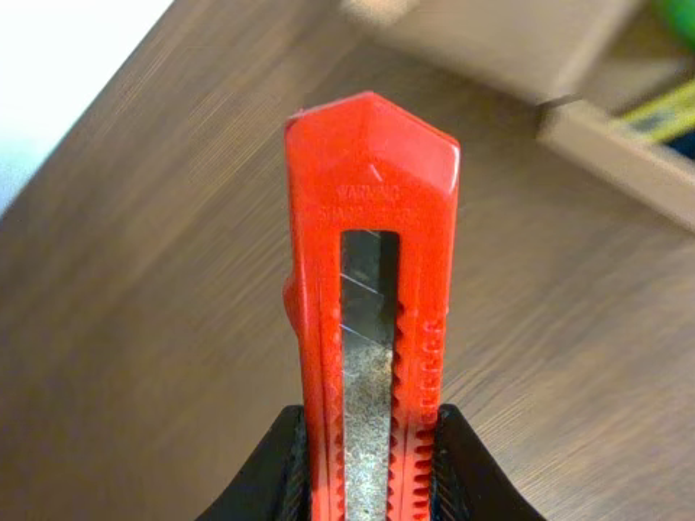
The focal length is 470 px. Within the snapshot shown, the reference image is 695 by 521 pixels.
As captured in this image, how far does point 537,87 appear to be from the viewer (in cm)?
23.0

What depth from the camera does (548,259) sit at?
0.33 meters

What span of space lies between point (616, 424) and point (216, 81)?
0.41 metres

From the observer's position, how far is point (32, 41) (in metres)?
0.37

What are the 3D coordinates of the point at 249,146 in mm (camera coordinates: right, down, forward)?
(-80, -94, 394)

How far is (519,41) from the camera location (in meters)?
0.24

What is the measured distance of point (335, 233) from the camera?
0.226ft

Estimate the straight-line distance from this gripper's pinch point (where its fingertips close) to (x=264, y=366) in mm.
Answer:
322

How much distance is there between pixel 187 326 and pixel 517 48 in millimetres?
340

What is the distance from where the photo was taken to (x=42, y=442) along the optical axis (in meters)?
0.49

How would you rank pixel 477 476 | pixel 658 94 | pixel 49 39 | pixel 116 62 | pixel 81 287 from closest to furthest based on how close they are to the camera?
pixel 477 476
pixel 658 94
pixel 49 39
pixel 116 62
pixel 81 287

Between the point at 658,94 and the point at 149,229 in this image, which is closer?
the point at 658,94

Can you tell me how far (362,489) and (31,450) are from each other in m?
0.54

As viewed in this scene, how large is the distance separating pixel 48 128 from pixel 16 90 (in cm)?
5.1

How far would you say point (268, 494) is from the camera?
0.06 m

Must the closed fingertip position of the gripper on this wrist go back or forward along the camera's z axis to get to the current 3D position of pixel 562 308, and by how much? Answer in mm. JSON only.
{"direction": "forward", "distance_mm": 232}

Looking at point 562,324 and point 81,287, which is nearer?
point 562,324

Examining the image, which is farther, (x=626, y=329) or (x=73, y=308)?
(x=73, y=308)

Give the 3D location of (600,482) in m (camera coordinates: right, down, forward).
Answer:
(0.183, 0.161, 0.327)

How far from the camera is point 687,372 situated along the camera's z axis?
305mm

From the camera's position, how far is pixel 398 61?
352 millimetres

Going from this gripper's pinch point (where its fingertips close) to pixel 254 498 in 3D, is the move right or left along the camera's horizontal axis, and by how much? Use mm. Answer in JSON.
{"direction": "left", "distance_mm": 16}

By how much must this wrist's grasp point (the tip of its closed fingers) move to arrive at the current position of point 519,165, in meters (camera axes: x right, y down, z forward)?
(0.119, -0.102, 0.235)

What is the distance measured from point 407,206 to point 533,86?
20.2cm

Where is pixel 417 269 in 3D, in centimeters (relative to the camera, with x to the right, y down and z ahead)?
(1.1, 0.1, 7.0)

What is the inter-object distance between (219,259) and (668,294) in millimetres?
345

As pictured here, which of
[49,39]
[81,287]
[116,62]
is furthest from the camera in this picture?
[81,287]
